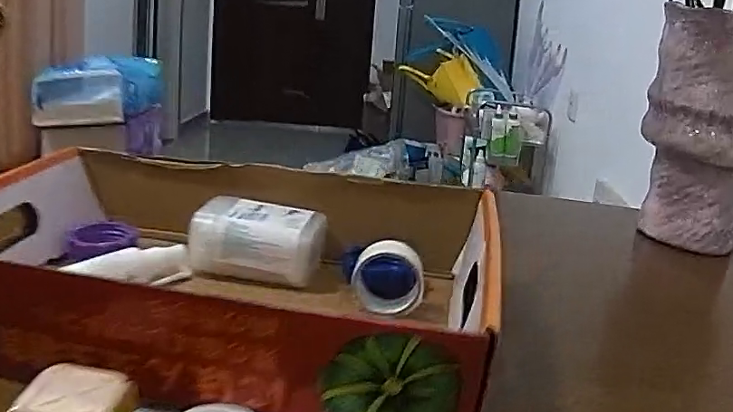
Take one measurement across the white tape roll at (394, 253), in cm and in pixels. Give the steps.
True size ≈ 4.4 cm
Edge pixels: (352, 277), (423, 277)
Size in the image = 423 − 352 = 71 px
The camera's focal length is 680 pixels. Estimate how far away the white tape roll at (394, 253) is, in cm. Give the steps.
Distance from the camera = focal length × true size / size in the image = 680 × 4.4 / 71 = 42.1 cm
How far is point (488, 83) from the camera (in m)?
2.57
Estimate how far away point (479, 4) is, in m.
2.94
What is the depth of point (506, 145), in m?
2.01
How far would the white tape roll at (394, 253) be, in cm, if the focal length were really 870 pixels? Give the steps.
Distance from the camera = focal length × true size / size in the image = 870 × 4.4 / 71 = 53.9 cm
